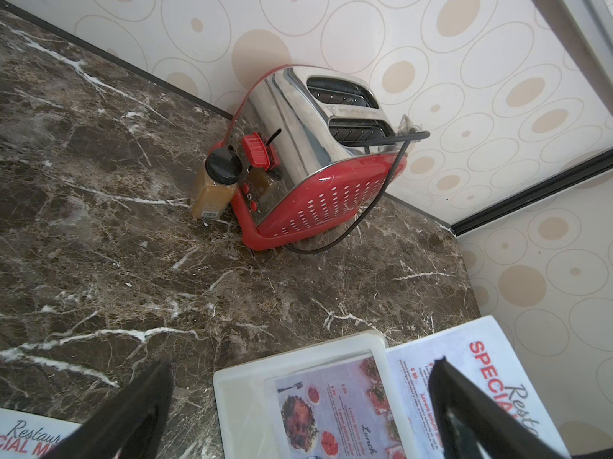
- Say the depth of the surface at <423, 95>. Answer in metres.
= 0.512
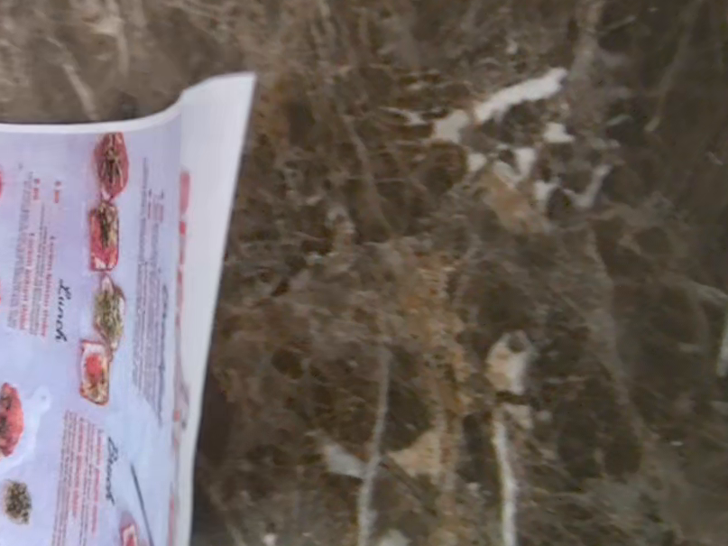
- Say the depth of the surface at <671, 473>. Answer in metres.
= 0.205
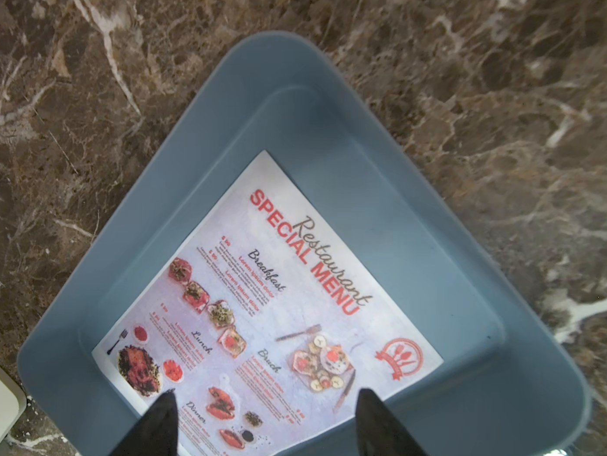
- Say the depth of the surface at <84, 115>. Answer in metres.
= 0.169
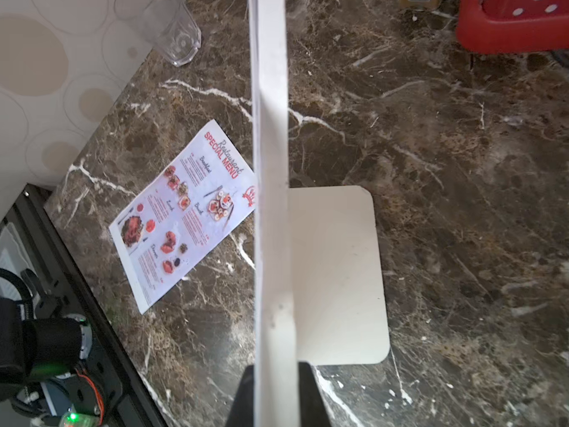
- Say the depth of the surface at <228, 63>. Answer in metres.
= 0.397
